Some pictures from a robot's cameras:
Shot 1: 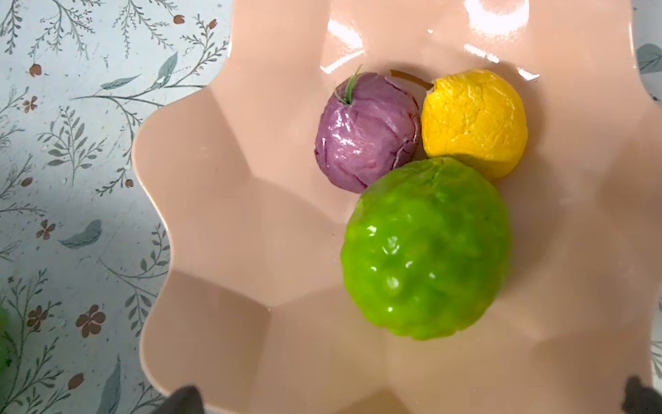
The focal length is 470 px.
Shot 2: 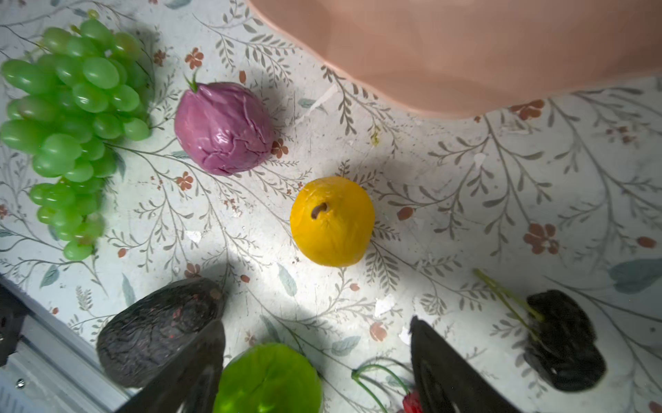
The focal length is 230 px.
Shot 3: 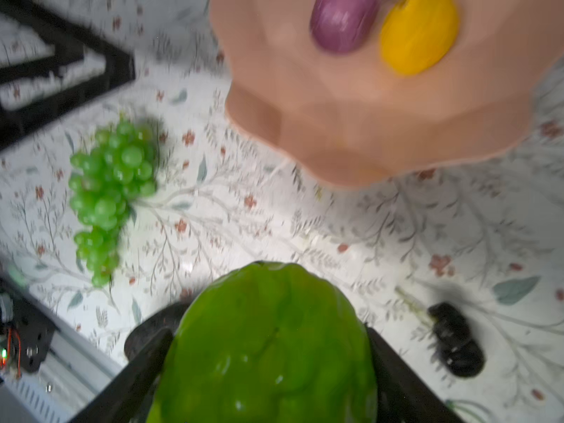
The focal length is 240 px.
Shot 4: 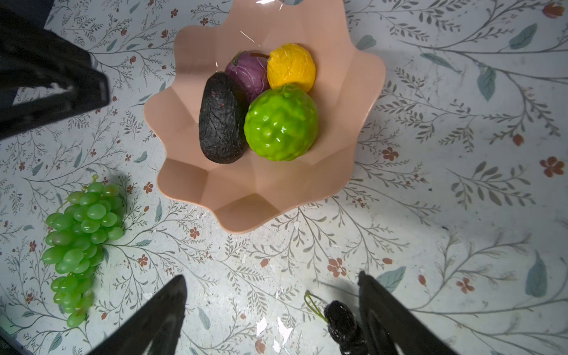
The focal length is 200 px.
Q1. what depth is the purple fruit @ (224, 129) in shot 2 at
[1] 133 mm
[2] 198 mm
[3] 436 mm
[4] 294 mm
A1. 1

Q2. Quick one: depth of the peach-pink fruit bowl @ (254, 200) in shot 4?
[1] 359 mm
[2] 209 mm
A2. 2

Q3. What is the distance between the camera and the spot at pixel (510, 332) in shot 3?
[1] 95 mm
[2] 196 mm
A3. 2

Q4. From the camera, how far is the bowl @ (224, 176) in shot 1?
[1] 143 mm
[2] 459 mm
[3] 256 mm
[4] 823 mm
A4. 3

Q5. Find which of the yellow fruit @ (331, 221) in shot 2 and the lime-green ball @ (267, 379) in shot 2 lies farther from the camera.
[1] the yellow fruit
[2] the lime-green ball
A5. 2

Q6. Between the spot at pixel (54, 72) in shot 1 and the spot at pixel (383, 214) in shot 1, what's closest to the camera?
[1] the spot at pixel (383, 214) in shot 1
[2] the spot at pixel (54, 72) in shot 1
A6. 1

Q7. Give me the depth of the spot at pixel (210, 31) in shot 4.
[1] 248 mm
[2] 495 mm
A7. 1

